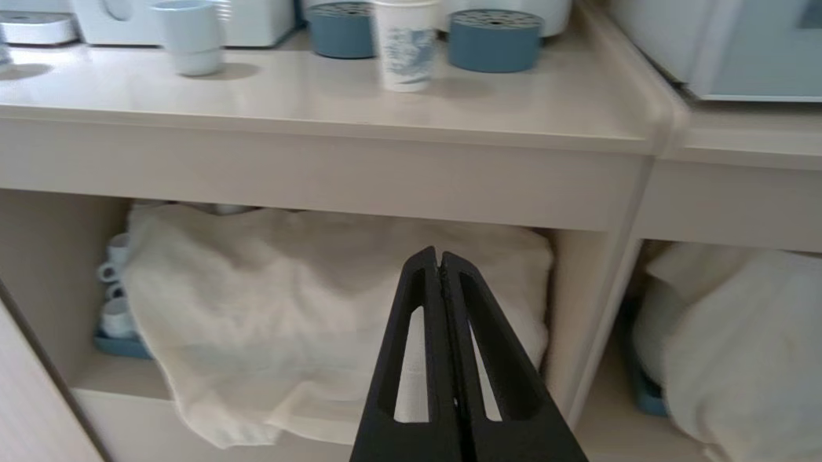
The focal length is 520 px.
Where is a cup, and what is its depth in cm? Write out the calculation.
Pixel: (407, 45)
Edge pixels: (375, 45), (436, 45)
Span in pixels = 436 − 375 = 61 px
Physical span ≈ 6.5 cm
Distance = focal length × physical span ÷ span in pixels = 520 × 6.5 ÷ 61 = 55.4 cm
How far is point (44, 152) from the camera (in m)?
0.58
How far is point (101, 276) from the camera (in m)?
0.92
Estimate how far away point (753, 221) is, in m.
0.51
